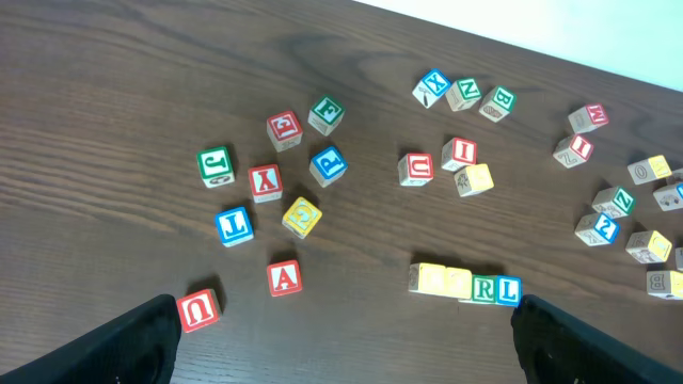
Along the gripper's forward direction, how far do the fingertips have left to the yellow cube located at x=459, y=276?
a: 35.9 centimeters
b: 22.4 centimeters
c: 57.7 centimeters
b
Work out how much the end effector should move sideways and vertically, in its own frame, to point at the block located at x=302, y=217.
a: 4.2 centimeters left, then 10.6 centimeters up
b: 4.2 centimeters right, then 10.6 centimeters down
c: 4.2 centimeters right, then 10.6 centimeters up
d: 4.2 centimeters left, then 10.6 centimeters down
d
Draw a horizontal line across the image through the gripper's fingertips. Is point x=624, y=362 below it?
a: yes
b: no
a
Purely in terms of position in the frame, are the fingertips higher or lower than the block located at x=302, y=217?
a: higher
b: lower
b
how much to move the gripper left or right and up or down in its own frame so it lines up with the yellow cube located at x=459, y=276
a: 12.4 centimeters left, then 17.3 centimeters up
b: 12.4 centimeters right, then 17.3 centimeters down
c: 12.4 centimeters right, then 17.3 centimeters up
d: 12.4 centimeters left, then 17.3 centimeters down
b
